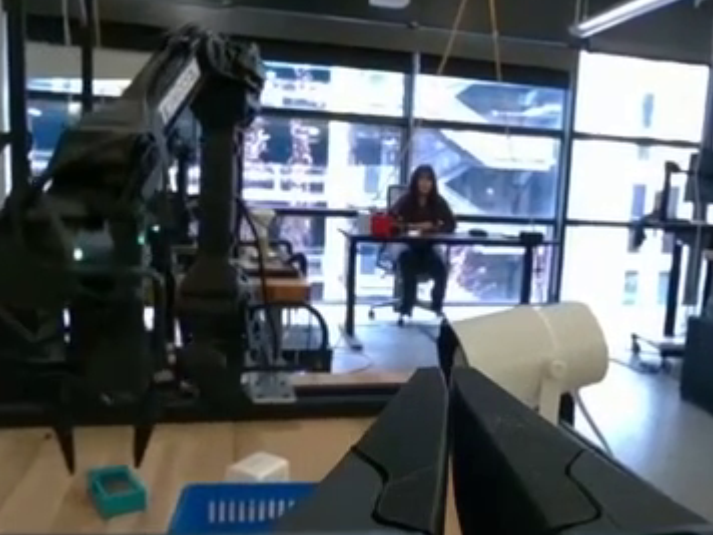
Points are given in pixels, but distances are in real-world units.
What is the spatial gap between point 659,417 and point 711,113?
254.0 centimetres

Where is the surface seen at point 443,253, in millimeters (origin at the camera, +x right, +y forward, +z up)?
(567, 4220, 89)

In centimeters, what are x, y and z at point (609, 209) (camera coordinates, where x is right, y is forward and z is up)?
(181.3, 458.6, 41.5)

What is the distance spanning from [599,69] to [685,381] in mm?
2308

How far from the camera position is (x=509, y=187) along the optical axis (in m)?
4.528

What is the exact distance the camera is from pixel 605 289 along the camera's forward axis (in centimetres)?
462.2

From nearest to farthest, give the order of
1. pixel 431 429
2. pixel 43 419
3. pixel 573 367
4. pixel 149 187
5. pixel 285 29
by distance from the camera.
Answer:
pixel 431 429 → pixel 149 187 → pixel 573 367 → pixel 43 419 → pixel 285 29

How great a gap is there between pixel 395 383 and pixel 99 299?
0.468m

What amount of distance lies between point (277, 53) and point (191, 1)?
58.6 centimetres

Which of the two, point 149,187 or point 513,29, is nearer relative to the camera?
point 149,187

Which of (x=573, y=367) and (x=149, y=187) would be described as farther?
(x=573, y=367)

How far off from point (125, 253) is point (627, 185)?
4.639 meters

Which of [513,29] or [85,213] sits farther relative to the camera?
[513,29]

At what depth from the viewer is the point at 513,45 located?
14.475 feet

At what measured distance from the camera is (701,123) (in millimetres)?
4568

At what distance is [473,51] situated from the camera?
440.9 cm

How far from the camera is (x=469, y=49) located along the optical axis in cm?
440.5

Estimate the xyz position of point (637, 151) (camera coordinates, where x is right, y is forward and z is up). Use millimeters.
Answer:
(2006, 4564, 827)

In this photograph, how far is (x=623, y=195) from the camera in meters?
4.583

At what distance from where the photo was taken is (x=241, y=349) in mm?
743

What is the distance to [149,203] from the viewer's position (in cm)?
51.6

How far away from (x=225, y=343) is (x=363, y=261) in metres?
3.527

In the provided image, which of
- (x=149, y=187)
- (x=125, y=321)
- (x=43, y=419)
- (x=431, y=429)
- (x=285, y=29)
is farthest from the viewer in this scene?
(x=285, y=29)
